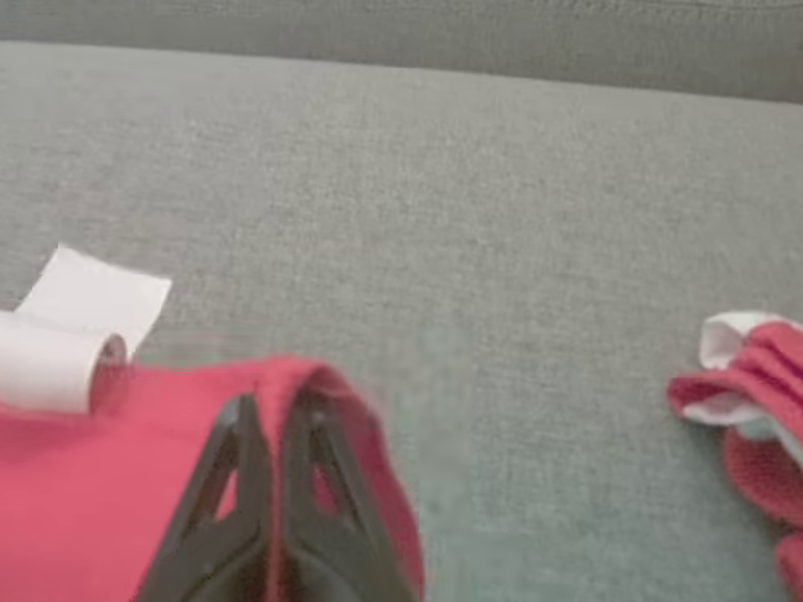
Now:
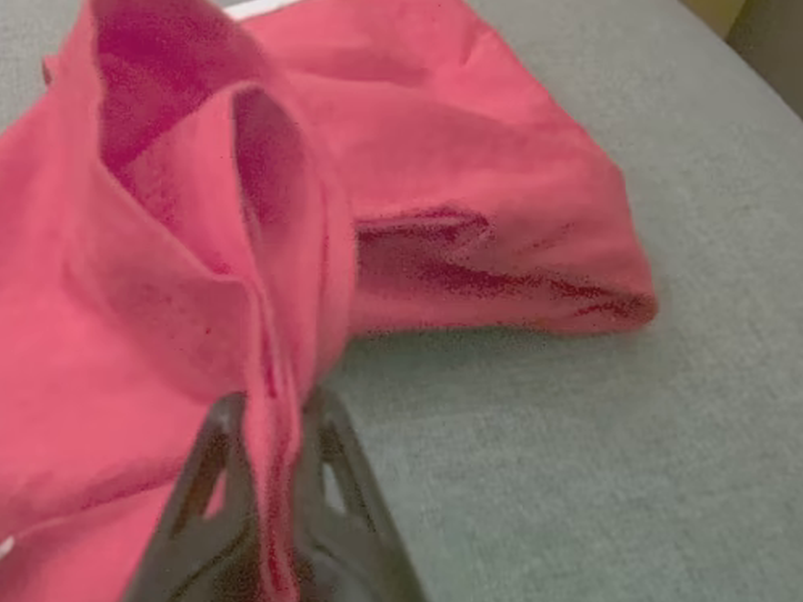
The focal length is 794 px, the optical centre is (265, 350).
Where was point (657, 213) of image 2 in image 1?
out of view
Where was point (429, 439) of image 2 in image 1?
out of view
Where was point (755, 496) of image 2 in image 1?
out of view
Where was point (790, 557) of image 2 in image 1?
out of view
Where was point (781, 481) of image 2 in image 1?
out of view
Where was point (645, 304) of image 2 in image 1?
out of view
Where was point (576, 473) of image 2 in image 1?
out of view
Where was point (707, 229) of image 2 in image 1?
out of view
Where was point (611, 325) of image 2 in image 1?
out of view
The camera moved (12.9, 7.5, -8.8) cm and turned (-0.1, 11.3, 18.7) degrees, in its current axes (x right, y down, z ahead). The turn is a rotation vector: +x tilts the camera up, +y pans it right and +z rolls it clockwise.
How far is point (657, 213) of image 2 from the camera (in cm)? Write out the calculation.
Match in image 1: out of view, so can't triangulate
Estimated depth: about 26.0 cm
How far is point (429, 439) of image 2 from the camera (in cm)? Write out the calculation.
Match in image 1: out of view, so can't triangulate
Estimated depth: about 20.8 cm
